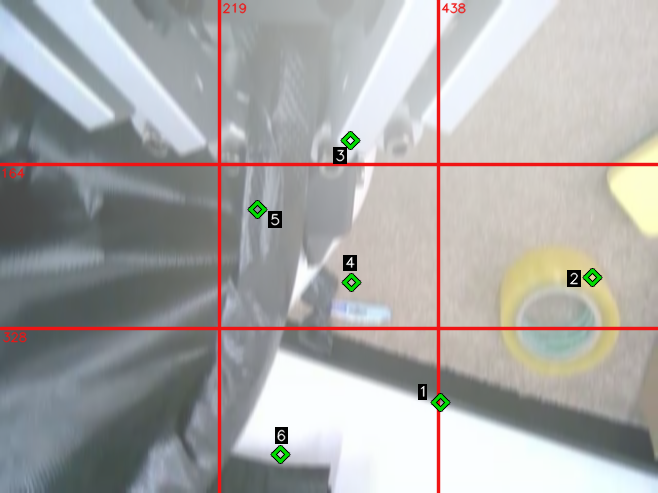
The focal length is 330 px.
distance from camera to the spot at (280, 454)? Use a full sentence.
The distance between the lens and the spot at (280, 454) is 18 in.
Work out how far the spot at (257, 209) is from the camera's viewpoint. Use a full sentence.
The distance from the camera to the spot at (257, 209) comes out to 4 in.
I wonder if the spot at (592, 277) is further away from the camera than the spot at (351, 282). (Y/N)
N
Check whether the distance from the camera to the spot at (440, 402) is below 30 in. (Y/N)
Y
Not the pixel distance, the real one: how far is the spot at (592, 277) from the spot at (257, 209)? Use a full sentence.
distance from the spot at (592, 277) to the spot at (257, 209) is roughly 17 in
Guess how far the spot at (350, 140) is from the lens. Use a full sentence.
The distance from the camera to the spot at (350, 140) comes out to 3 in.
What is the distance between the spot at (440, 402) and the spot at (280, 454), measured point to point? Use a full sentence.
The 3D distance between the spot at (440, 402) and the spot at (280, 454) comes to 9 in.
